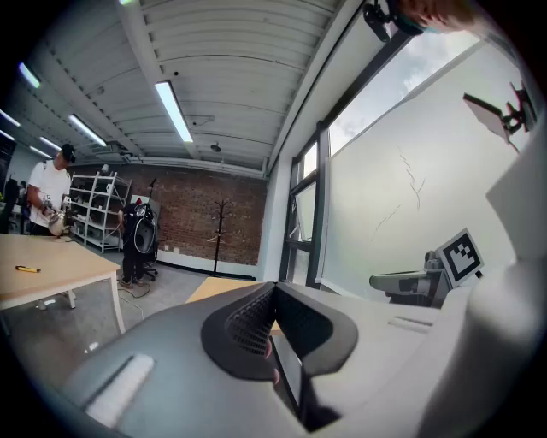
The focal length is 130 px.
Prompt: is the spot at pixel (208, 202) further away than 2 m from cam
Response: Yes.

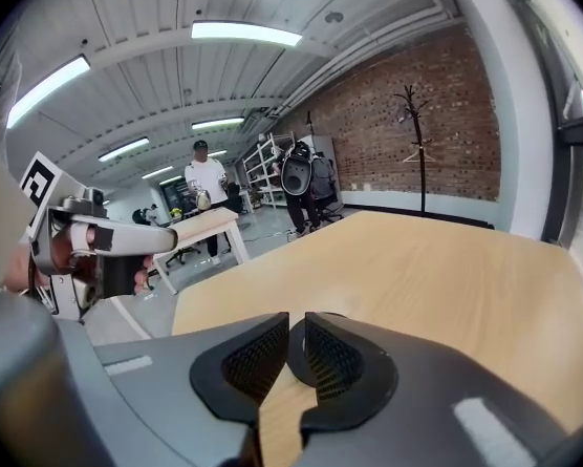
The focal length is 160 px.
Prompt: is the spot at pixel (169, 156) further away than 2 m from cam
Response: Yes.

